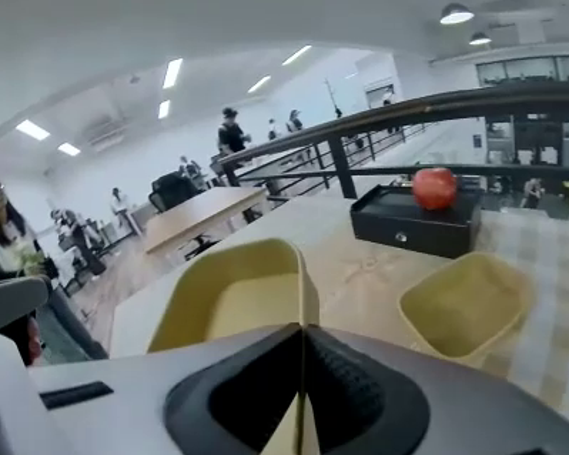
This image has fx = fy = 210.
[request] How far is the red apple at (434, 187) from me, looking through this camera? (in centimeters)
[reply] roughly 32.0 cm
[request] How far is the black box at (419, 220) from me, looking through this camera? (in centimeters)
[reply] roughly 33.4 cm
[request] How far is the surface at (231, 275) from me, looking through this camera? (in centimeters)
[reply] roughly 19.7 cm
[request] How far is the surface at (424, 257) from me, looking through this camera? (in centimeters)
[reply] roughly 34.5 cm
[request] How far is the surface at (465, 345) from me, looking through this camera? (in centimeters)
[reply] roughly 18.8 cm
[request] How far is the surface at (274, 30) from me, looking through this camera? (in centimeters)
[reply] roughly 220.7 cm
